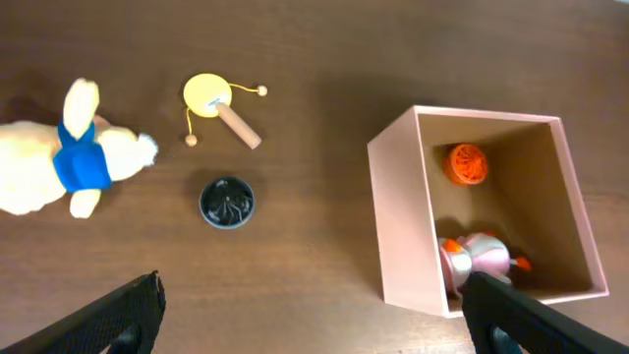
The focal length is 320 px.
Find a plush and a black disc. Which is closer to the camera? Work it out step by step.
Plush: at (59, 161), depth ≈ 25.0 cm
Black disc: at (226, 201), depth ≈ 30.7 cm
Comparison: 25.0 < 30.7
Closer: plush
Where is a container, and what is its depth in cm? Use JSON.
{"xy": [403, 226], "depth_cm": 31.5}
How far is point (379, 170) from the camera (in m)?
0.36
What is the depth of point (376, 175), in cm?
36.9
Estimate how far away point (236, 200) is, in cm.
31.0
